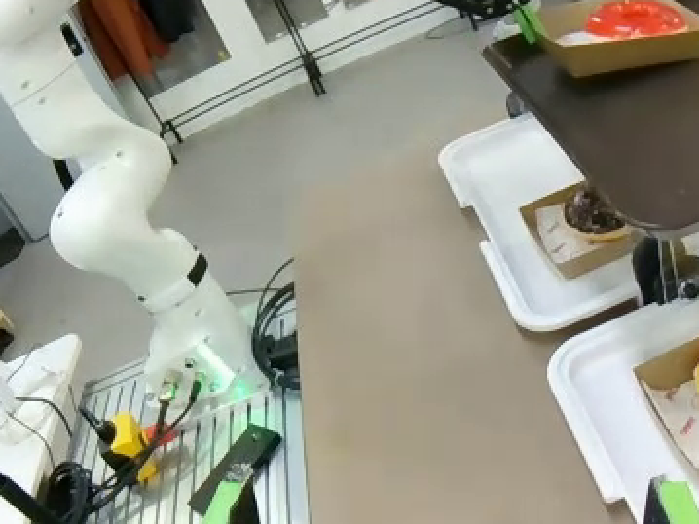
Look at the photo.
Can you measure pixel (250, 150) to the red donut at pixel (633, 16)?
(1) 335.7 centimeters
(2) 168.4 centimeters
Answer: (1)
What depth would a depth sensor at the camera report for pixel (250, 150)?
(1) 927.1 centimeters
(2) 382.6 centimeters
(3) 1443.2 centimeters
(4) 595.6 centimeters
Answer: (2)
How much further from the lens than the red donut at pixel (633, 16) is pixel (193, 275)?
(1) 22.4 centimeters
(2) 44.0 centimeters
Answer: (2)
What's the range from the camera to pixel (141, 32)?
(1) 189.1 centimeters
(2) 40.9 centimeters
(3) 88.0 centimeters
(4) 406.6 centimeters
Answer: (4)
